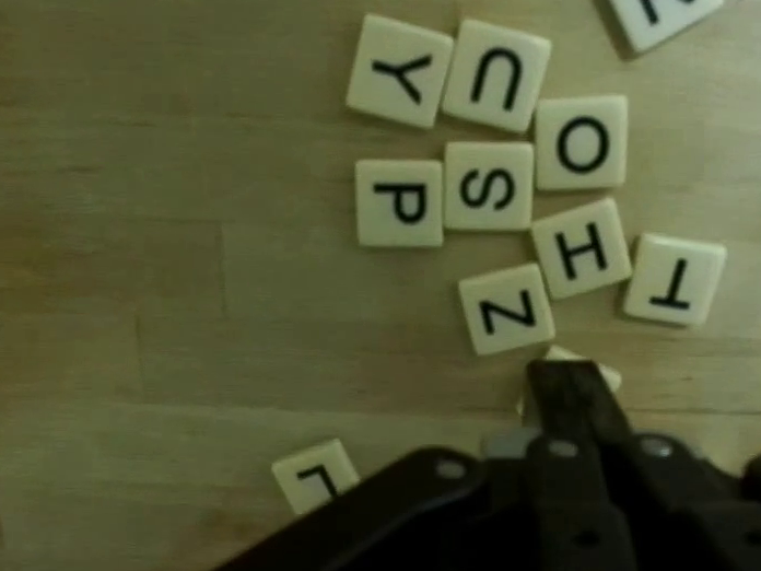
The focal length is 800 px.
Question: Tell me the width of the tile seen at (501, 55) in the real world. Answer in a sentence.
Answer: The tile seen at (501, 55) is approximately 1.9 cm in width.

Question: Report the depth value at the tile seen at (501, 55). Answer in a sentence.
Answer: The tile seen at (501, 55) is at a depth of 16.1 cm.

